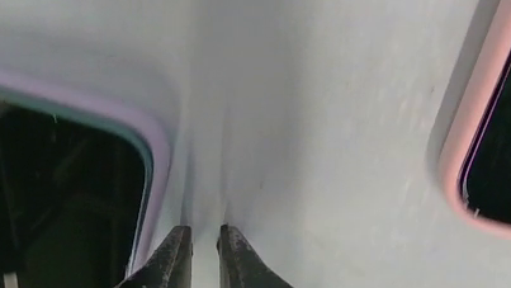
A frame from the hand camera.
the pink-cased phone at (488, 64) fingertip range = 0.086m
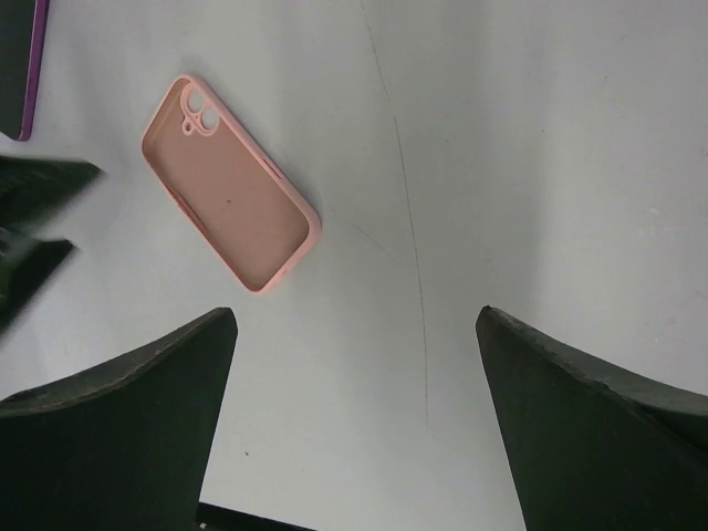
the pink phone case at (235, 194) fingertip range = 0.191m
